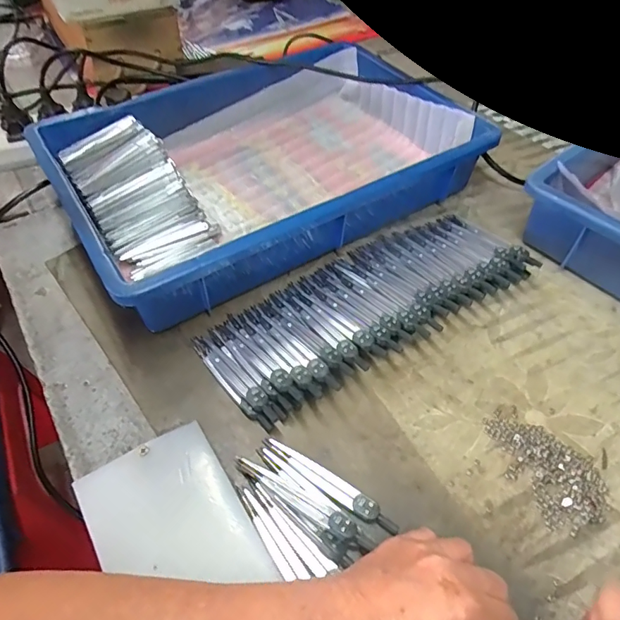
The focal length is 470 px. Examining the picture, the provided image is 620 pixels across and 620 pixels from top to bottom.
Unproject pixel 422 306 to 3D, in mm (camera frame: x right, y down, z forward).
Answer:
(98, -3, 406)

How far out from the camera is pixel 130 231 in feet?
1.47

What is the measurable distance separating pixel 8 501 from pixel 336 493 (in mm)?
362

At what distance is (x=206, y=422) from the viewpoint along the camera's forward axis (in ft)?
1.20

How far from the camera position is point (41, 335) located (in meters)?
0.41

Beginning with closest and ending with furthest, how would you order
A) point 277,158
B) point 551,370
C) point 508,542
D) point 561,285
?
point 508,542, point 551,370, point 561,285, point 277,158

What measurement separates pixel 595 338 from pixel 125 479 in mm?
407

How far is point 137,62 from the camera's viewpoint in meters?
0.64

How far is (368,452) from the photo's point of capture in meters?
0.35

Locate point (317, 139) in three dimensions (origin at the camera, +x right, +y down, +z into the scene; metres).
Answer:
(0.009, -0.212, 0.584)

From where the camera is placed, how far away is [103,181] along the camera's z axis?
17.86 inches

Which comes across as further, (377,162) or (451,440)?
(377,162)

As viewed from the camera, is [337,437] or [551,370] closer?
[337,437]

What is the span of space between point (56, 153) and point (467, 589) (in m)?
0.51

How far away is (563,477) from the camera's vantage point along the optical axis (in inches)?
13.47

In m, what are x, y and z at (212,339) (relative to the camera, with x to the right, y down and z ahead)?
(-0.085, 0.026, 0.409)

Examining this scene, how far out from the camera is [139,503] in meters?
0.32

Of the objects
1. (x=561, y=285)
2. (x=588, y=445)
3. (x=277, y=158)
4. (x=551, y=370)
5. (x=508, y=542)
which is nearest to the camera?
(x=508, y=542)

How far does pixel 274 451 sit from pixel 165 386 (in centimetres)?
10.8

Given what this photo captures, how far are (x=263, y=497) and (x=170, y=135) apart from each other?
41.5 cm

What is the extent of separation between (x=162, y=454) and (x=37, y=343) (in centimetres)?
16.5

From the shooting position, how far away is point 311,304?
0.43 m

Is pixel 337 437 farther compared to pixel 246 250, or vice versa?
pixel 246 250
